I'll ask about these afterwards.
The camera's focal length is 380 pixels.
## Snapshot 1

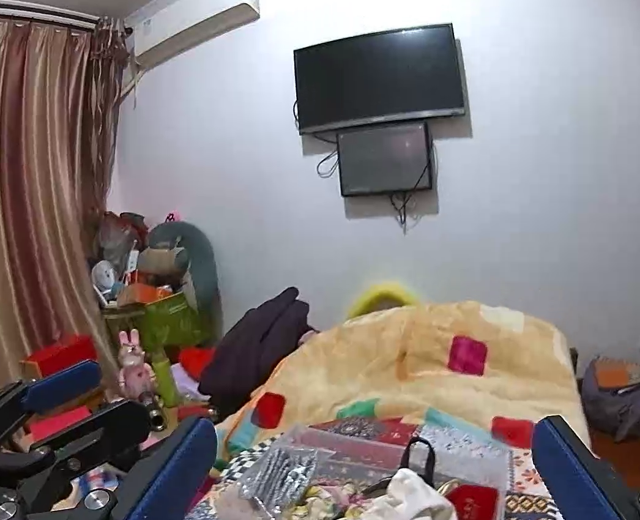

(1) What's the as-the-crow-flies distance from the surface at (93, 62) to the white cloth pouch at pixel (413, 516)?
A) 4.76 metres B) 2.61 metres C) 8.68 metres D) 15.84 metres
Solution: B)
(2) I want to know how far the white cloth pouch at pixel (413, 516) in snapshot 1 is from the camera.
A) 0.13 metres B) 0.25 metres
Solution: B)
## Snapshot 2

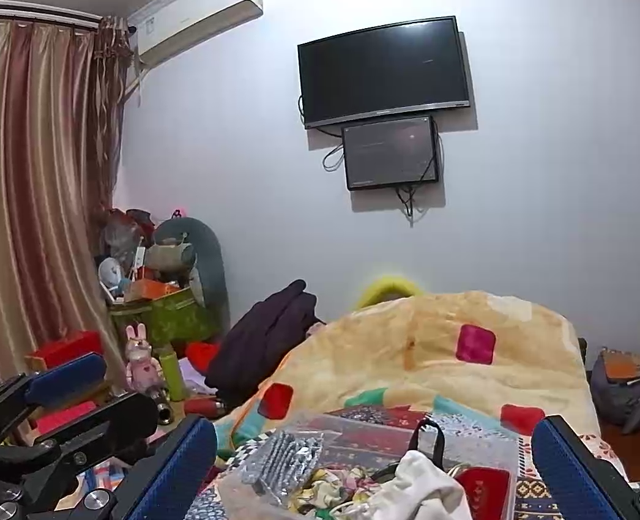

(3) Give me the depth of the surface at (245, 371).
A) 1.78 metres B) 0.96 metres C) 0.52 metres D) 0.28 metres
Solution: B)
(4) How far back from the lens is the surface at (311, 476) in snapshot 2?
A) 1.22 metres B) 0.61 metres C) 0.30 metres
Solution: C)
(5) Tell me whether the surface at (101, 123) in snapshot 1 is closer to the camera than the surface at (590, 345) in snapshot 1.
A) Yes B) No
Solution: B)
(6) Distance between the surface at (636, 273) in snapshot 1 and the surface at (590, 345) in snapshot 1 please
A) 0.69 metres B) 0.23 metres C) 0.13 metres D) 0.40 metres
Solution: D)
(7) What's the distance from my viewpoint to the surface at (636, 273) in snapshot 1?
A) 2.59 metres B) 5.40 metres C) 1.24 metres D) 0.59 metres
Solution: C)
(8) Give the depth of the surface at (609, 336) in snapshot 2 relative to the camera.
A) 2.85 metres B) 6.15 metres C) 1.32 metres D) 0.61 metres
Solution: C)
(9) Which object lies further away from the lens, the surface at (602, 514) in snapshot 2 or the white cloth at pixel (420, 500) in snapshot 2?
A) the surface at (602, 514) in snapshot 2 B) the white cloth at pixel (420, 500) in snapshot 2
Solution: B)
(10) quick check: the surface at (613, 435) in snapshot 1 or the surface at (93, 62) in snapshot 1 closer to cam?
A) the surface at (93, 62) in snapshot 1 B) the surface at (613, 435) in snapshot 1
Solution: B)
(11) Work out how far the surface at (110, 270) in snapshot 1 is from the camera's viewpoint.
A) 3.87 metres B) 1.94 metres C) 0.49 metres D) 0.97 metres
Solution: B)
